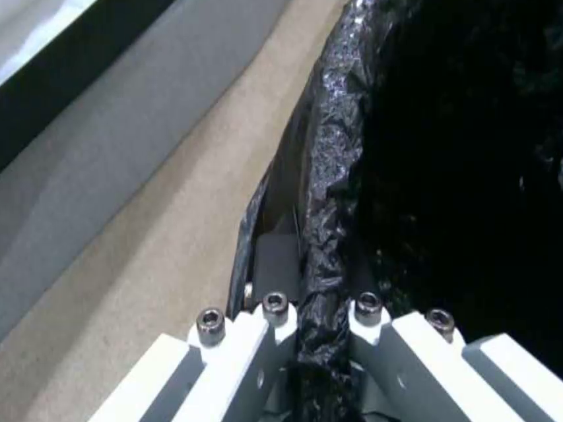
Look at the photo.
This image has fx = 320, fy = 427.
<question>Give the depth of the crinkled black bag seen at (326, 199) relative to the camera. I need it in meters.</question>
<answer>About 0.10m from the camera.</answer>
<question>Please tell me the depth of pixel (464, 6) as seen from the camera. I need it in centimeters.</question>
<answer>Looks like 15cm.</answer>
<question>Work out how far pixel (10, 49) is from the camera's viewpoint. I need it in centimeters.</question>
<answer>I'd estimate 32cm.</answer>
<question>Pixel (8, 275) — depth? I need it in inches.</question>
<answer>18in.</answer>
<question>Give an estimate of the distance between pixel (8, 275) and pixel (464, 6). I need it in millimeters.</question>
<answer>Roughly 592mm.</answer>
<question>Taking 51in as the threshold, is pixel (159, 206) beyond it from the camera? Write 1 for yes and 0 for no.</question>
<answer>0</answer>
